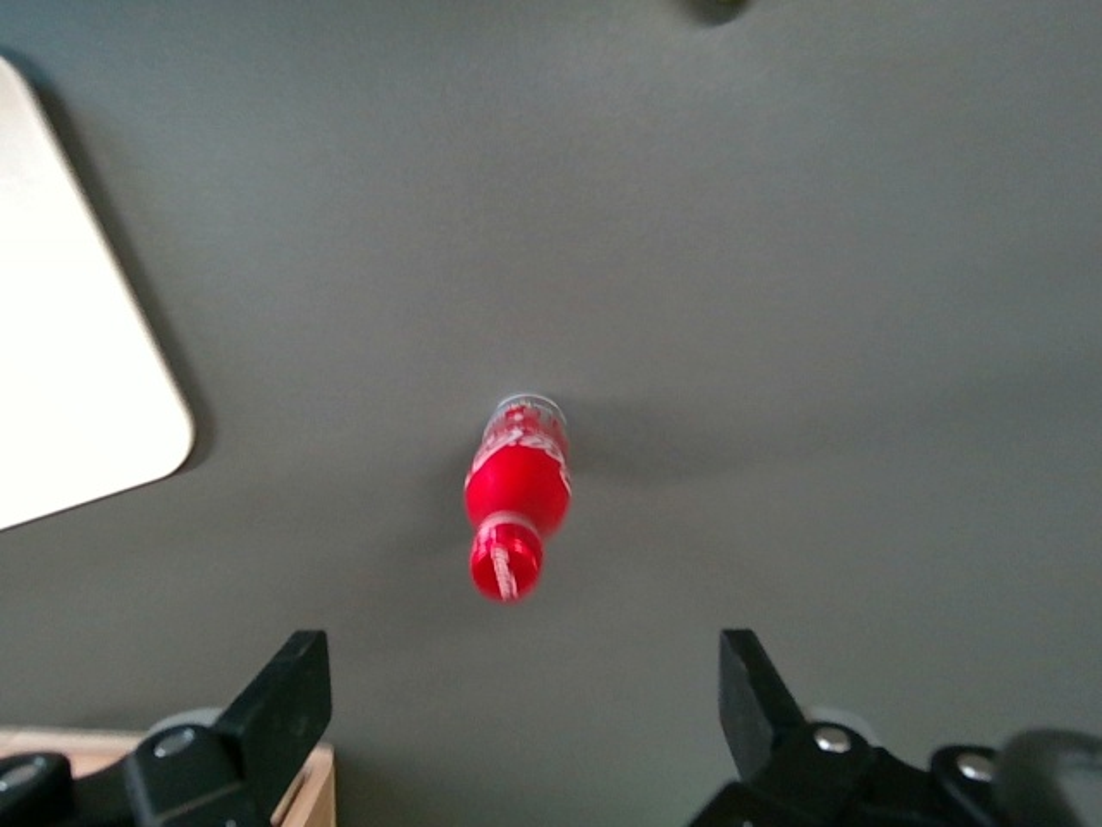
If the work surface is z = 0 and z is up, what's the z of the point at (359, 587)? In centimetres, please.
It's 0.0 centimeters up.
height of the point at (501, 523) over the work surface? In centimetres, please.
Its height is 16.2 centimeters.
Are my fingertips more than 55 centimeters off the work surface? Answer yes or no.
No.
